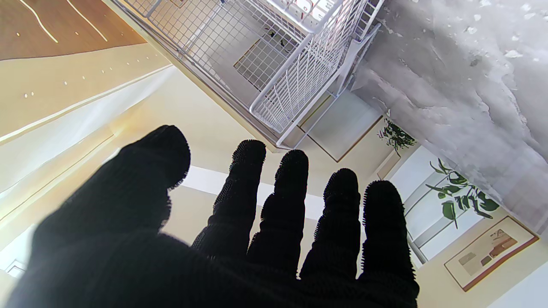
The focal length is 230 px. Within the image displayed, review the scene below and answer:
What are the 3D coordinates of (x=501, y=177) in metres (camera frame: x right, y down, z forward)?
(0.341, 0.027, 0.334)

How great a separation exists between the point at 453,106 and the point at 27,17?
1.288 metres

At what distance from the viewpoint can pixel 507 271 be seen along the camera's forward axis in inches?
17.50

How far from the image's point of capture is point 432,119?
1.130ft

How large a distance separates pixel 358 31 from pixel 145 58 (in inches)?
24.50

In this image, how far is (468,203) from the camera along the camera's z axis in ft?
1.567

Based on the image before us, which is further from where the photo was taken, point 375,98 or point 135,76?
point 135,76

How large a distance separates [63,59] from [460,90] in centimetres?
104.1

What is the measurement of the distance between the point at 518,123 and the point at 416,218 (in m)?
0.332

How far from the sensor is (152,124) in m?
0.607

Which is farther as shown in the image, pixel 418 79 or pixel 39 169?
pixel 39 169

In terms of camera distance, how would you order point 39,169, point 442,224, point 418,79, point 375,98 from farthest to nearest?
1. point 39,169
2. point 442,224
3. point 375,98
4. point 418,79

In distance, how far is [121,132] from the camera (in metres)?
0.621

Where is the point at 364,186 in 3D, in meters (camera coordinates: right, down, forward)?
(0.208, 0.058, 0.497)

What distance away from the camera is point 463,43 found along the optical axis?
0.643 ft

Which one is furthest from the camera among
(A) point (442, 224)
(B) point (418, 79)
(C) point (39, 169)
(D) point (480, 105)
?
(C) point (39, 169)

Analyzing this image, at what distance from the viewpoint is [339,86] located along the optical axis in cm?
43.1

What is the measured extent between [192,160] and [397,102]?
44.7 centimetres

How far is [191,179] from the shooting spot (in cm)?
55.8

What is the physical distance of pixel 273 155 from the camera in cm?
53.4

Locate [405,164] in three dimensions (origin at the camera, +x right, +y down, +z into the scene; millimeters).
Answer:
(301, 12, 506)

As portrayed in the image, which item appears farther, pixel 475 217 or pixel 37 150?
pixel 37 150

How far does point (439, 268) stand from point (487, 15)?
504 mm
